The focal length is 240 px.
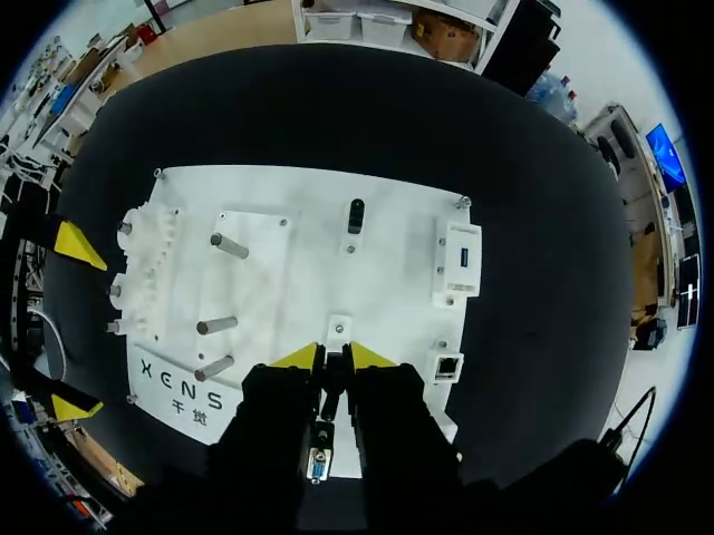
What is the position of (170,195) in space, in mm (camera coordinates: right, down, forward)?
(-157, -59, 164)

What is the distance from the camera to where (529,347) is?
15.1 centimetres

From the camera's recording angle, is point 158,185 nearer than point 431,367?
No

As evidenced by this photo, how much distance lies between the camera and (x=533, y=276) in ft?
0.528

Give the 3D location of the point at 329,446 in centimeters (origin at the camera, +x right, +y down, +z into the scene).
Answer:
(-0.9, 11.4, 11.3)

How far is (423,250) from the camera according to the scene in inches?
6.20

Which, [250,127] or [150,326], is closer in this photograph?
[150,326]

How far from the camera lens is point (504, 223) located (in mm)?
168

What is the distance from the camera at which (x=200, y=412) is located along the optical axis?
0.138m

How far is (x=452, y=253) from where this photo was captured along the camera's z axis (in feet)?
0.451

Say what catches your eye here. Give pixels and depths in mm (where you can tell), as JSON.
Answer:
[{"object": "slim dark Ethernet plug", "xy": [331, 382]}, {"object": "small white mount", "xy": [337, 326], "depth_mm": 150}]

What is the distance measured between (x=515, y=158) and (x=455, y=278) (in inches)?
6.47

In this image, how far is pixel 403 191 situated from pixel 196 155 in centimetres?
19.1

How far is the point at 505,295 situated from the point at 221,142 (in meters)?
0.284

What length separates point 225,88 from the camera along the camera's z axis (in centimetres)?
19.2

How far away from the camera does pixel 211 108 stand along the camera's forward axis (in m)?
0.187

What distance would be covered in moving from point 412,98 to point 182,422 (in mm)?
377

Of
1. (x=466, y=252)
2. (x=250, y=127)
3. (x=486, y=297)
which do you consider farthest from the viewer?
(x=250, y=127)
